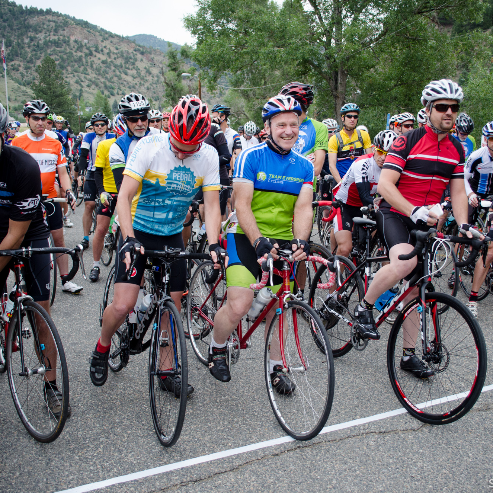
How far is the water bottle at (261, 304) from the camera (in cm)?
326.8
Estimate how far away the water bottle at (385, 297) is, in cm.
394.9
